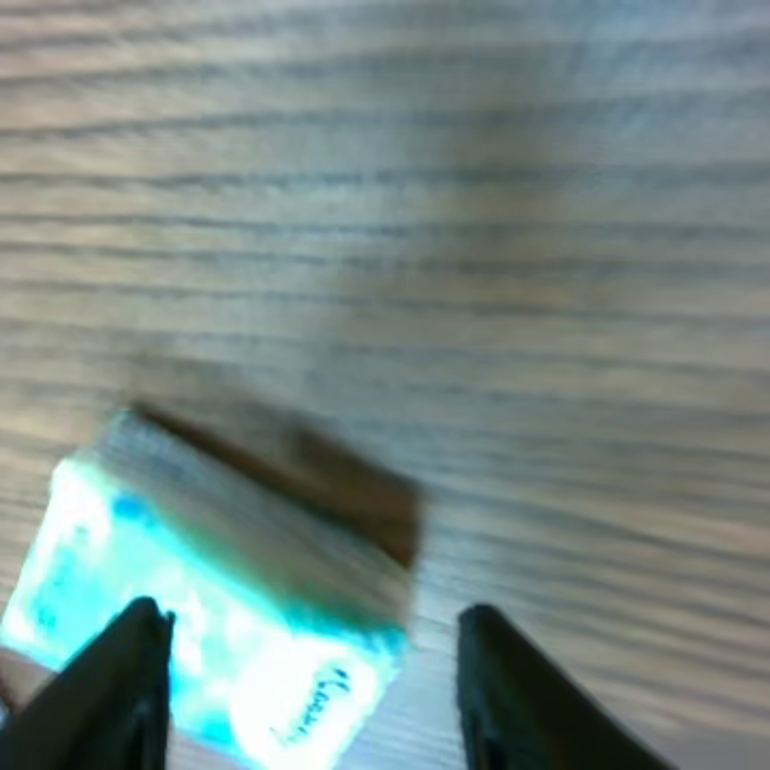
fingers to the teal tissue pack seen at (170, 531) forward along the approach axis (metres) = 0.033
